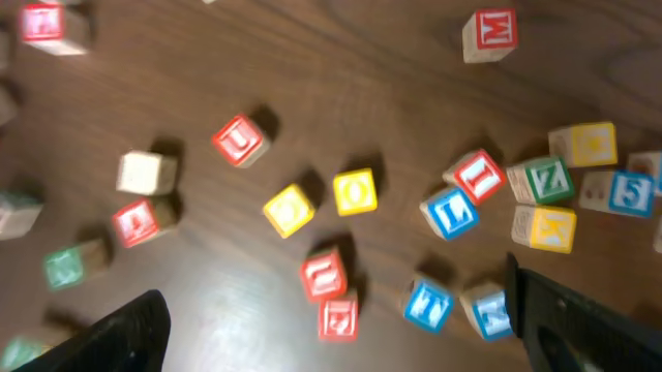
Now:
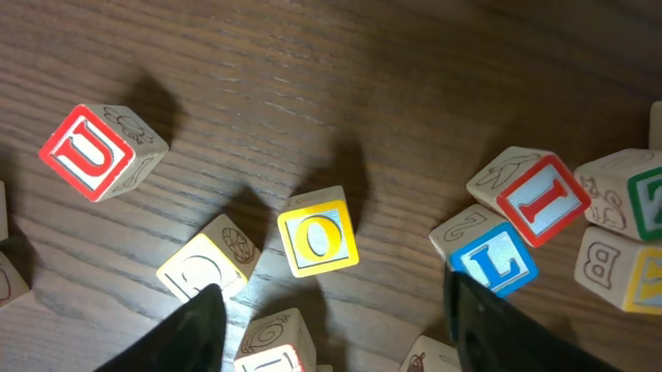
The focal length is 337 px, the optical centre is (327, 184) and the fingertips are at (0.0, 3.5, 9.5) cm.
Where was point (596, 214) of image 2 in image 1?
[519, 195]
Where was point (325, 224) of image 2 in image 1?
[360, 185]
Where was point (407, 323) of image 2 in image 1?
[404, 263]
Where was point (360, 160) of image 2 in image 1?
[380, 157]
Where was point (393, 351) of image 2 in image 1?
[395, 282]
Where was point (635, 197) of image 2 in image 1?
[531, 179]
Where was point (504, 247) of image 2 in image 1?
[459, 204]
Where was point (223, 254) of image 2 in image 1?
[301, 199]
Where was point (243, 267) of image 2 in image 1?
[311, 208]
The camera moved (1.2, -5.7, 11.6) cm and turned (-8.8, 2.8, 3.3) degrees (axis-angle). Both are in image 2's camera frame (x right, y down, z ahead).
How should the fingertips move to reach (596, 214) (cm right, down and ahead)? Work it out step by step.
Match in image 1: (519, 195)
Lens distortion: small
Corrected for the turn = (519, 195) rotated by (8.8, -2.8, -3.3) degrees = (498, 133)
Shift in x = 498 - 596 = -98 px
Pixels from centre = 498 - 327 = 171 px
Depth = (focal length × move right - pixels from centre × move ahead) / shift = (337 × 1.2 - 171 × 11.6) / (-98) = (404.4 - 1983.6) / (-98) = -1579.2 / (-98) = 16.1 cm
Right of the camera ≈ 13.0 cm
Down from the camera ≈ 1.4 cm
From the fingertips = (right, down, depth) - fingertips = (13.0, 1.4, 16.1) - (0.0, 3.5, 9.5) = (13.0, -2.1, 6.6) cm
Between the fingers? no
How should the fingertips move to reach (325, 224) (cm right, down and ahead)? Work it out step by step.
Match in image 1: (360, 185)
Lens distortion: small
Corrected for the turn = (360, 185) rotated by (8.8, -2.8, -3.3) degrees = (342, 132)
Shift in y = 132 - 224 = -92 px
Pixels from centre = 132 - 184 = -52 px
Depth = (focal length × move down - pixels from centre × move ahead) / shift = (337 × (-5.7) - (-52) × 11.6) / (-92) = (-1920.9 - (-603.2)) / (-92) = -1317.7 / (-92) = 14.3 cm
Right of the camera = (x - centre x) × depth / focal length = (325 - 327) × 14.3 / 337 = -0.1 cm
Down from the camera = (y - centre y) × depth / focal length = (224 - 184) × 14.3 / 337 = 1.7 cm
From the fingertips = (right, down, depth) - fingertips = (-0.1, 1.7, 14.3) - (0.0, 3.5, 9.5) = (-0.1, -1.8, 4.8) cm
Between the fingers? no
